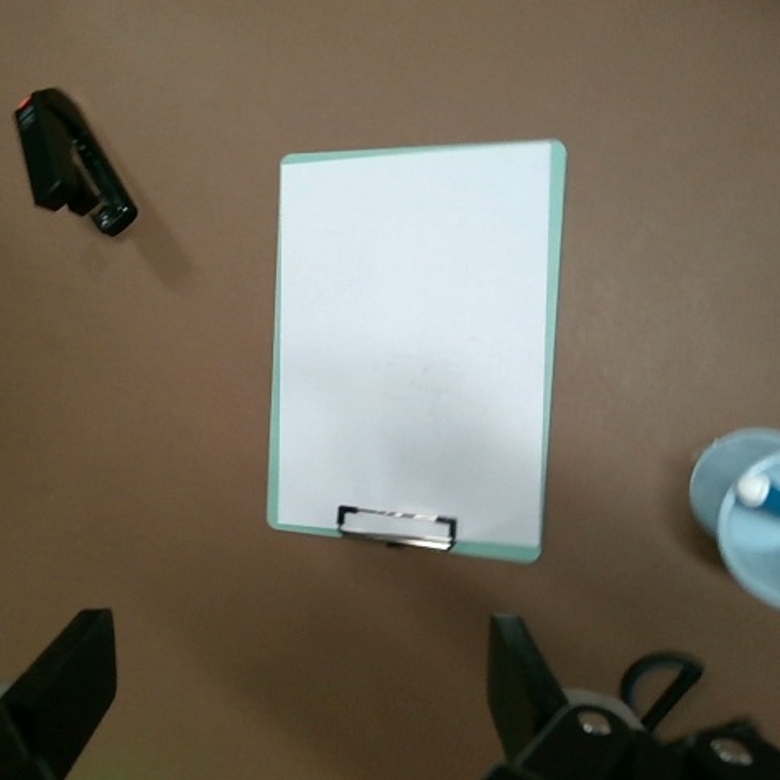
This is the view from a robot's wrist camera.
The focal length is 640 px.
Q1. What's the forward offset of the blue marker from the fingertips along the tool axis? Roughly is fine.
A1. Around 0.16 m

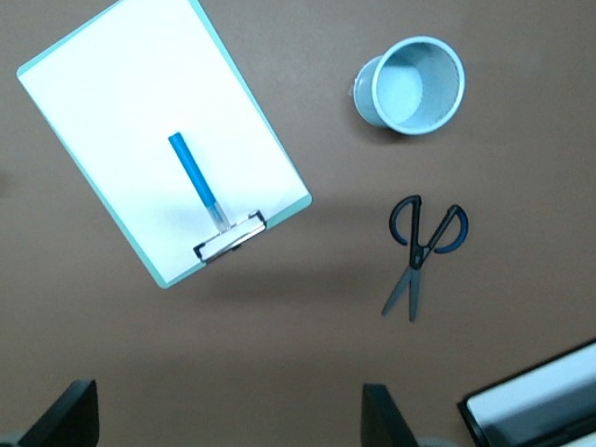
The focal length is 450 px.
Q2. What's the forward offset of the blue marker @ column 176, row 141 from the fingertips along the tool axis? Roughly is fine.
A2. Around 0.37 m

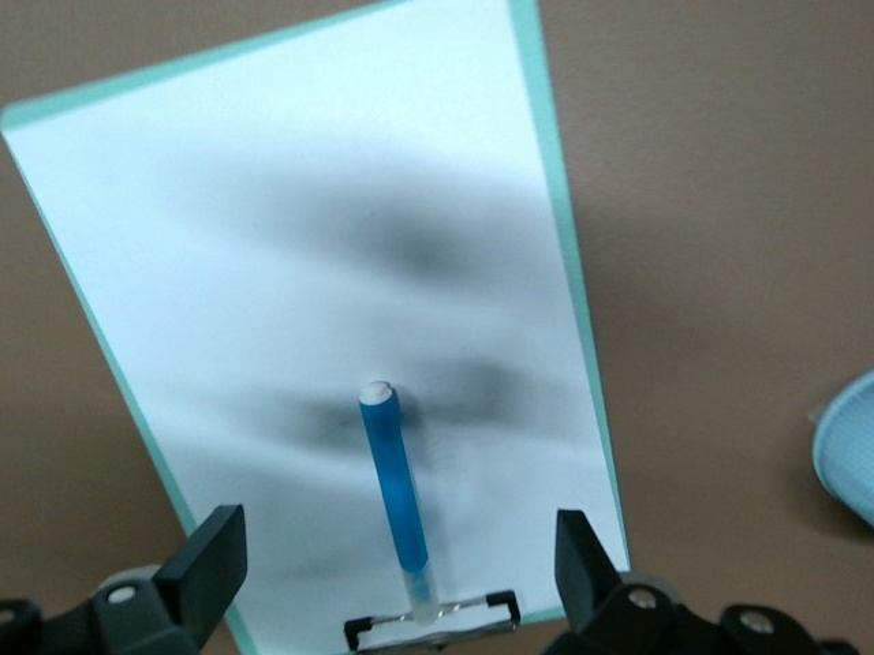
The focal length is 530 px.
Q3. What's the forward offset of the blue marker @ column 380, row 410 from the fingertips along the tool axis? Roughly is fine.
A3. Around 0.08 m

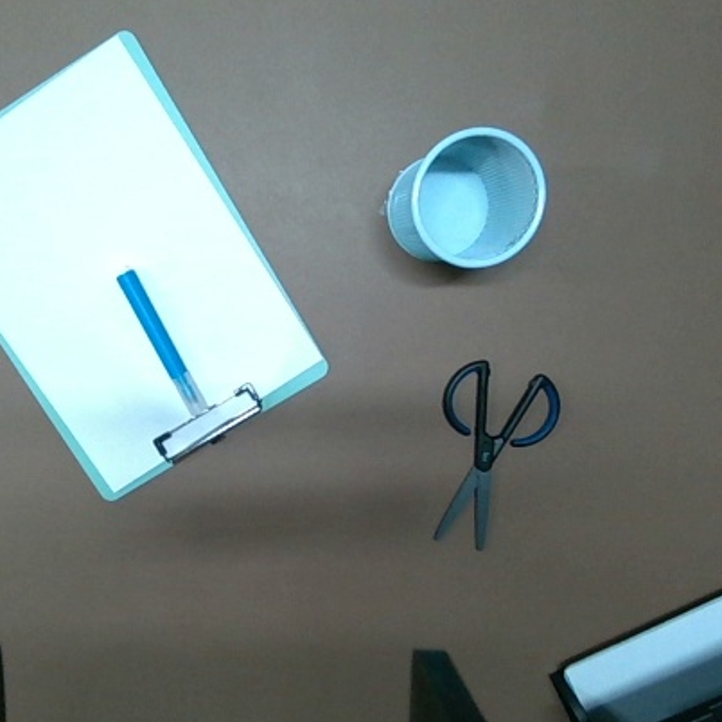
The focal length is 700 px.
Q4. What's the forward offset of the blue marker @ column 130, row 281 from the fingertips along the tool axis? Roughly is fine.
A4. Around 0.40 m

